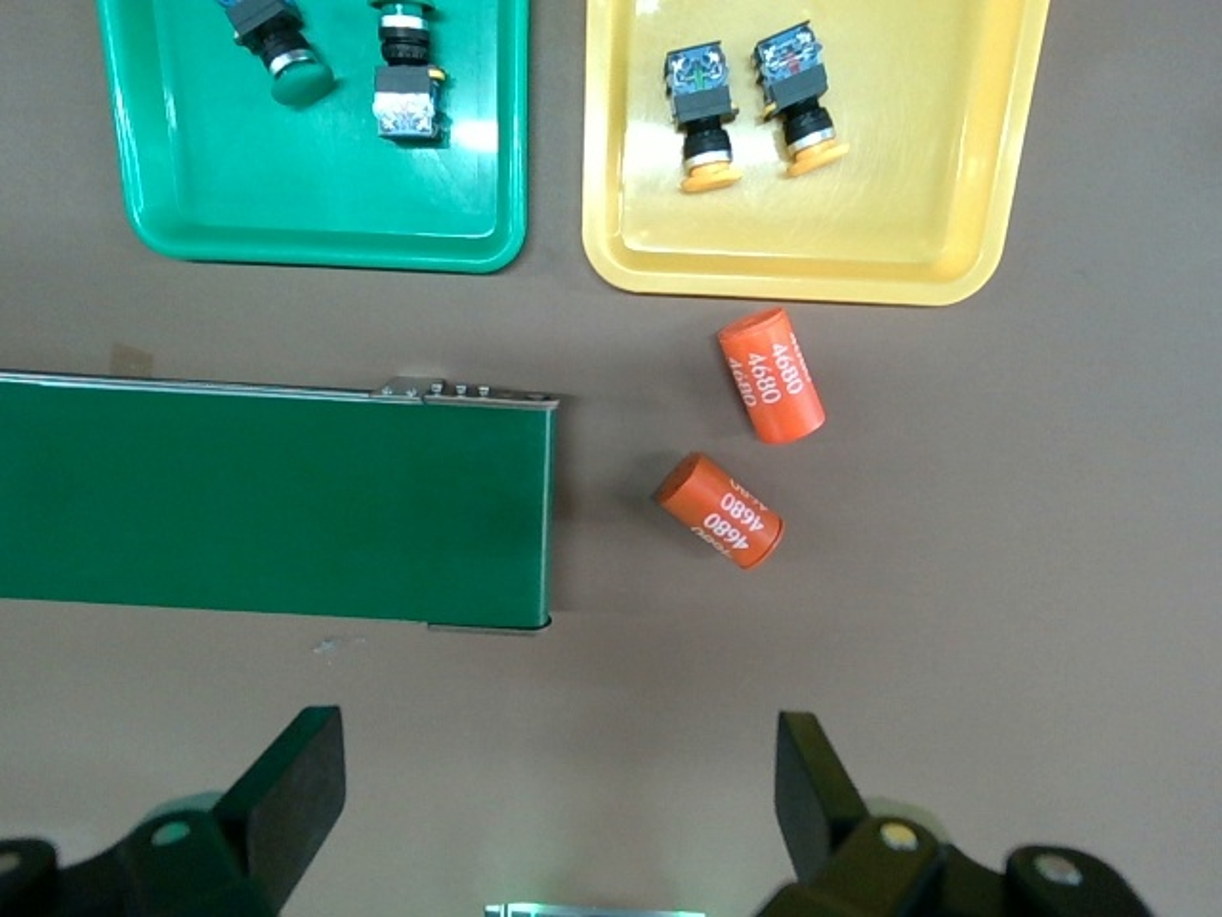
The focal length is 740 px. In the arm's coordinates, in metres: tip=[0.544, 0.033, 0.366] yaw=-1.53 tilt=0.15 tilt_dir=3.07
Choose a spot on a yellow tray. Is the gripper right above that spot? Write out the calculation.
Yellow tray: pixel (898, 224)
Spot straight below the gripper: (603, 409)
Error right in the image ≈ 0.196 m
Error up in the image ≈ 0.123 m
Image right, in the arm's axes = (cos(yaw), sin(yaw)) = (cos(-1.53), sin(-1.53)) = (0.041, -0.999)
Image up, in the arm's axes = (-sin(yaw), cos(yaw)) = (0.999, 0.041)
Move = error right × image right + error up × image up = 0.196 × (0.041, -0.999) + 0.123 × (0.999, 0.041) = (0.131, -0.191) m
New position = tip + move = (0.544, 0.033) + (0.131, -0.191) = (0.675, -0.158) m
Length of the move = √(0.131² + (-0.191)²) = 0.232 m
Lined up (within 0.02 m)? 0.232 ≥ 0.02, so no
